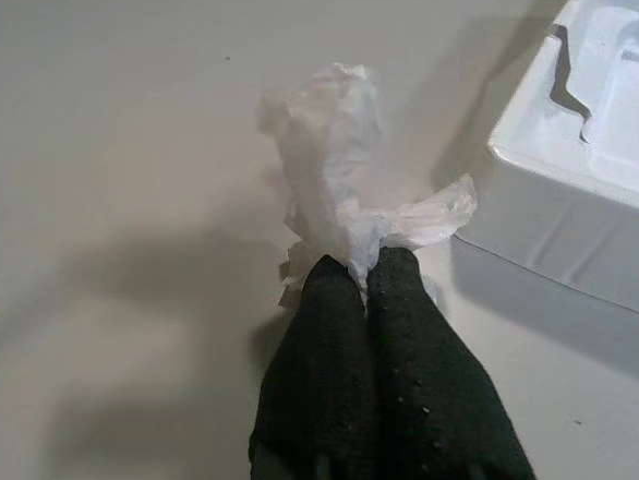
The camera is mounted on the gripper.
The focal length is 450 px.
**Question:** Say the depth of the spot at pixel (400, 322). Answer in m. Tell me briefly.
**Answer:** From the lens, the spot at pixel (400, 322) is about 0.066m away.

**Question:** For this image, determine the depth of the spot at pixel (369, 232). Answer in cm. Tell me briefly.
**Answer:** The camera sees the spot at pixel (369, 232) at a depth of 8.6cm.

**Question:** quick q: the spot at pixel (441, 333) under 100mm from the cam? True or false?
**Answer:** true

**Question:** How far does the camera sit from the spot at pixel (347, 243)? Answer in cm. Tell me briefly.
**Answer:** The spot at pixel (347, 243) appears at a camera distance of 8.5cm.

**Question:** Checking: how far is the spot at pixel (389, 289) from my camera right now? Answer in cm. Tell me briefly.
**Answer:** The spot at pixel (389, 289) lies at roughly 7.3cm from the camera.

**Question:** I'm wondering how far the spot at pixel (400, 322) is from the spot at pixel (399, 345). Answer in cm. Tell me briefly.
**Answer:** The distance of the spot at pixel (399, 345) from the spot at pixel (400, 322) is about 0.4cm.

